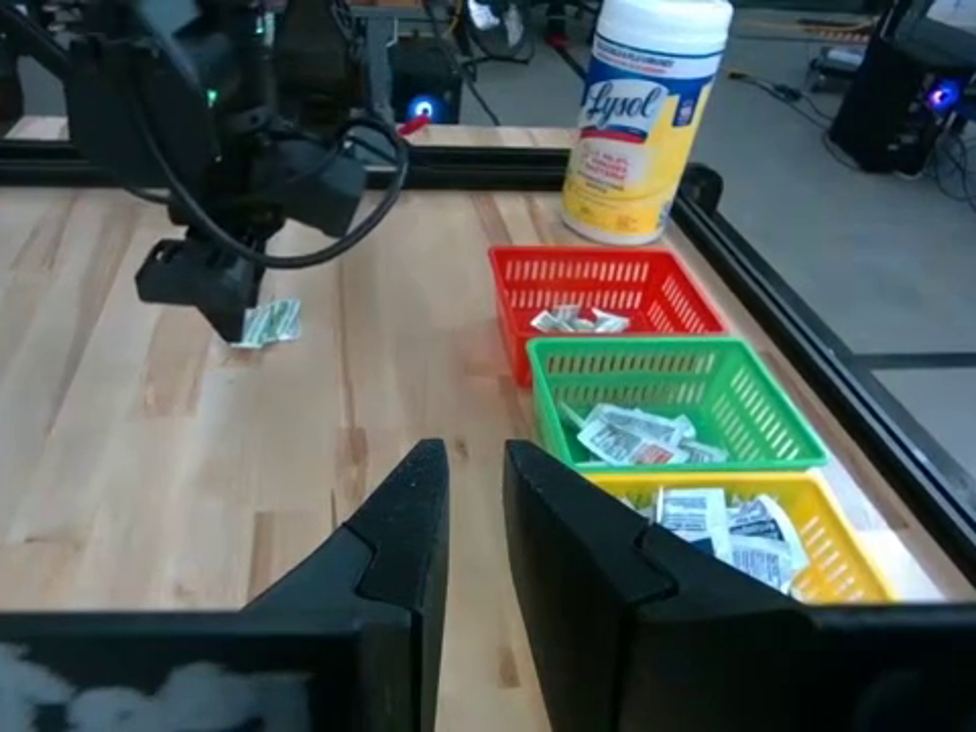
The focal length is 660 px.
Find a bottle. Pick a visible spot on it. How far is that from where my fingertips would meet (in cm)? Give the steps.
Where the fingertips would meet: pixel (494, 480), depth ≈ 10.9 cm
Bottle: pixel (659, 39), depth ≈ 52.7 cm
Ahead = object depth − fingertip depth = 52.7 − 10.9 = 41.8 cm
Right of the fingertips ≈ 17.4 cm
Down from the fingertips ≈ -28.1 cm
Distance = √(ahead² + right² + down²) = √(41.8² + 17.4² + (-28.1)²) = 53.3 cm
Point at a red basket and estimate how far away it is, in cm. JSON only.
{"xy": [631, 283], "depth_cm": 54.1}
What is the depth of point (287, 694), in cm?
3.6
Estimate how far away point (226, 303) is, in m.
0.343
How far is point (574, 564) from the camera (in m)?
0.072
